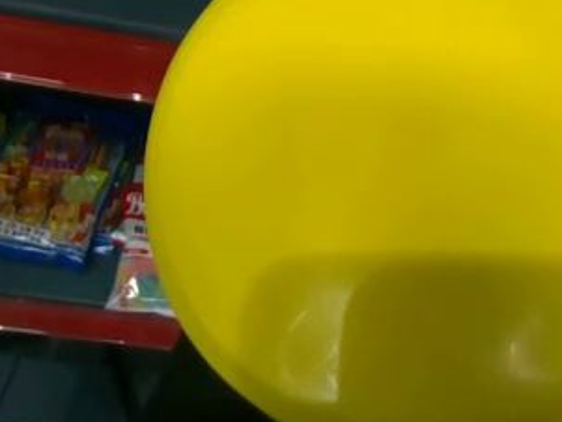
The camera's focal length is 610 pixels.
Which of point (64, 264) or point (30, 15) is the shorter distance from the camera?
1) point (30, 15) 2) point (64, 264)
1) point (30, 15)

Where along the depth axis is point (111, 42), counting from the camera?
1) 6.2 inches 2) 23.1 inches 3) 14.9 inches 4) 9.6 inches
3) 14.9 inches

Nearer to camera: point (127, 55), or point (45, 387)?
1) point (127, 55) 2) point (45, 387)
1) point (127, 55)

the depth at point (86, 221)?
1) 7.9 inches 2) 29.7 inches 3) 15.3 inches 4) 57.6 inches
2) 29.7 inches

How much distance separates the camera from point (116, 152)?
1) 16.5 inches 2) 4.4 inches 3) 32.0 inches 4) 8.5 inches
3) 32.0 inches

